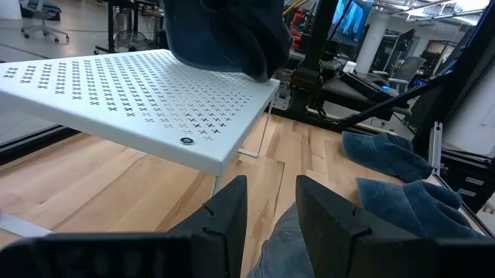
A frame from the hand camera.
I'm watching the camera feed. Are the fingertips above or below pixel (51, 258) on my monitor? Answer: above
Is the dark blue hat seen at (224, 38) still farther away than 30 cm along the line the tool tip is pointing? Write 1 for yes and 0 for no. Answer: 0
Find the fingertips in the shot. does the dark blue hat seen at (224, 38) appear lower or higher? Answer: higher
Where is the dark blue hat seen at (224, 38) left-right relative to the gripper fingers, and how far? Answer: 4.1 cm left
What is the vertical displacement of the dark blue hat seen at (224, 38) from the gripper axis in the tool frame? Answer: 6.9 cm up
